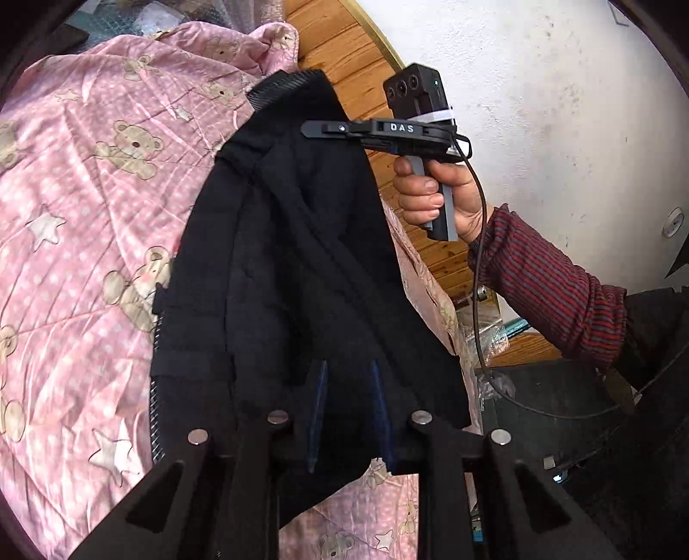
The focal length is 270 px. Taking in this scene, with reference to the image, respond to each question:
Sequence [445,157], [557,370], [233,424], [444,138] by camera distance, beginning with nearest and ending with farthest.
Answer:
[233,424] < [444,138] < [445,157] < [557,370]

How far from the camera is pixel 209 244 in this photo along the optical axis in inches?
6.68

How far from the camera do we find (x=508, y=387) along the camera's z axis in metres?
1.859

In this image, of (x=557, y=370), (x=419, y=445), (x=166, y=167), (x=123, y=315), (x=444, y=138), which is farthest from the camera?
(x=557, y=370)

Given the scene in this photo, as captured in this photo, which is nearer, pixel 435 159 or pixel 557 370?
pixel 435 159

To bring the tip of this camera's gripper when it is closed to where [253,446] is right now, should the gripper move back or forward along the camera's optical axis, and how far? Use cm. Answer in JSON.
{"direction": "back", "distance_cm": 6.8}

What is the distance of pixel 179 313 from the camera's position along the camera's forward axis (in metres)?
0.138

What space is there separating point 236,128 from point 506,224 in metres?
0.335

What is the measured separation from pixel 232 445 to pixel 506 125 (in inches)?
28.39

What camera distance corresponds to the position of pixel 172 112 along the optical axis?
167mm

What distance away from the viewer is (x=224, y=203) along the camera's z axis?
191mm

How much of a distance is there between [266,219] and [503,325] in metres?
1.402

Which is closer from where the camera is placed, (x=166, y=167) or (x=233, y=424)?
(x=233, y=424)

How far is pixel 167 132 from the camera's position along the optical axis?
16.0 cm

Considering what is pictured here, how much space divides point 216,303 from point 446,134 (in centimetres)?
23.2

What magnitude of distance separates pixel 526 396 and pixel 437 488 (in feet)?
8.443

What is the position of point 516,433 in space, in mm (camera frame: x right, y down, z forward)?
(1452, 1162, 1686)

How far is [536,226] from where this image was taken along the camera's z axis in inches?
27.97

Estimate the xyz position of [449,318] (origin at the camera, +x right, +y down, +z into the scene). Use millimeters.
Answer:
(365, 78, 882)

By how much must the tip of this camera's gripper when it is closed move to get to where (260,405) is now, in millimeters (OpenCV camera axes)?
(-53, 34, 22)

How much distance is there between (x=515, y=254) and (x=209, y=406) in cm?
32.7

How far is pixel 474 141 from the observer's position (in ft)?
1.636

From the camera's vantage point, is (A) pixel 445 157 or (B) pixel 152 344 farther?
(A) pixel 445 157

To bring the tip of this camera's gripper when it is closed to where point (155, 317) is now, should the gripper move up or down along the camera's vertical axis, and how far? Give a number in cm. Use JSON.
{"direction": "up", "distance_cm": 2.2}

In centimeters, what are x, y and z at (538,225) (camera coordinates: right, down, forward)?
(66.1, -24.2, 70.8)

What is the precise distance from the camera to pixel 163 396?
11.0 cm

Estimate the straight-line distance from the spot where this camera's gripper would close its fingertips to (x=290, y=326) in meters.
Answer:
0.083
